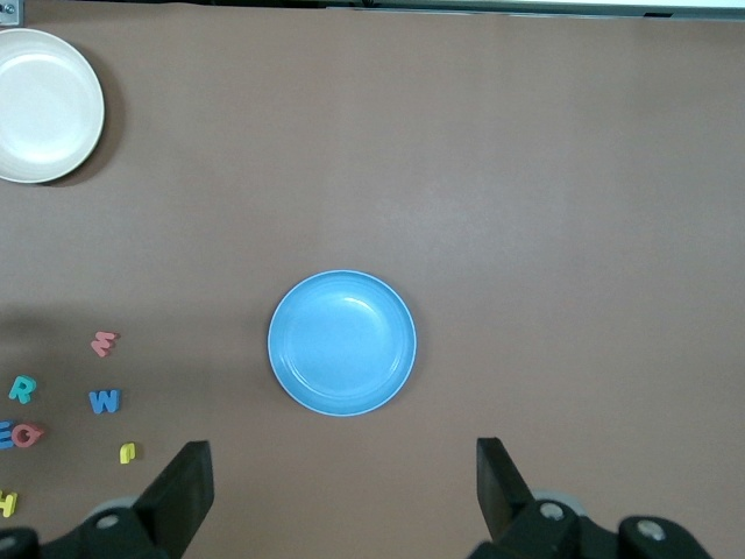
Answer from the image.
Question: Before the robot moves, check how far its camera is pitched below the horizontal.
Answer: 88°

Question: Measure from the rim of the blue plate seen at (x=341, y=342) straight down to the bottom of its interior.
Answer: 1.5 centimetres

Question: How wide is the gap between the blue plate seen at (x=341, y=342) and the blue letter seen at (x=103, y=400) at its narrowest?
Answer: 21.9 centimetres

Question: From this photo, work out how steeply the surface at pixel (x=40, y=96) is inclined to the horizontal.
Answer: 1°

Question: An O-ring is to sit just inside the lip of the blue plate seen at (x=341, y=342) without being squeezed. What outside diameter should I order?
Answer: 18.5 centimetres

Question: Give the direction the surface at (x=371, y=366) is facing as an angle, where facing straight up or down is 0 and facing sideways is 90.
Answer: 2°

